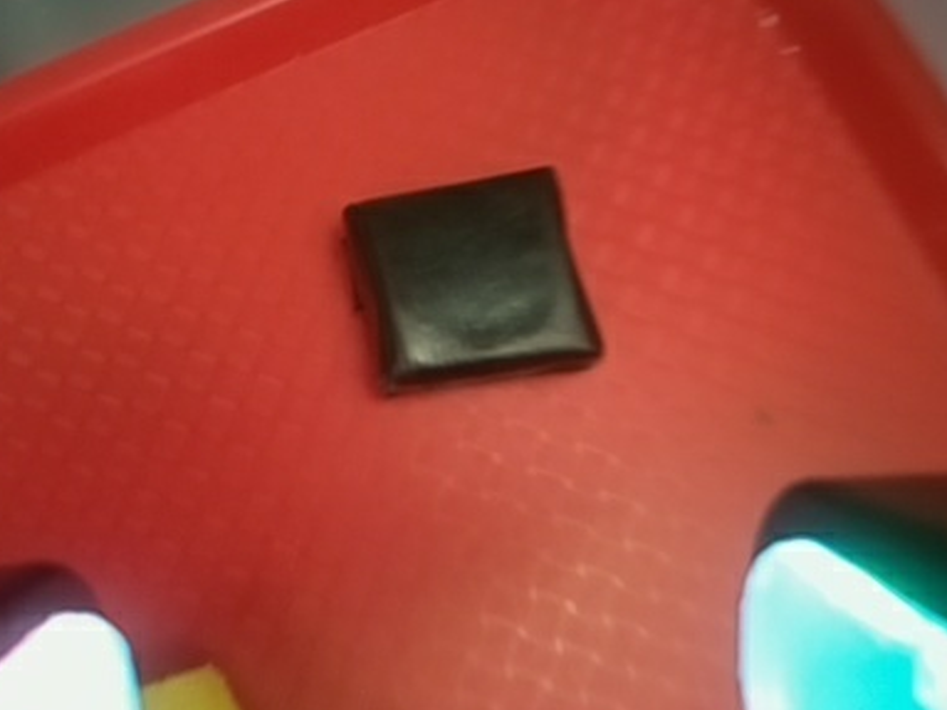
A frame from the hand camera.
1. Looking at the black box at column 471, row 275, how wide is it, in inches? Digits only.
2
